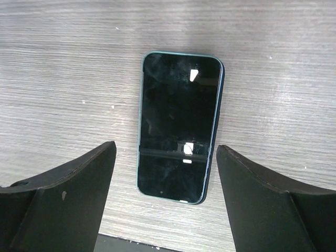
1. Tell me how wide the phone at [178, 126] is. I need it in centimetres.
approximately 7.4 cm
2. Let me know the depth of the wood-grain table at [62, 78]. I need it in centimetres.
approximately 22.2 cm
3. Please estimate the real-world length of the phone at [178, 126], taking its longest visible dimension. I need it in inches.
approximately 5.7 in
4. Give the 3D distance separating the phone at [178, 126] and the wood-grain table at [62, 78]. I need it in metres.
approximately 0.138 m
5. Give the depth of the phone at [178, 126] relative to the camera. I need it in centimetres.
approximately 19.4 cm
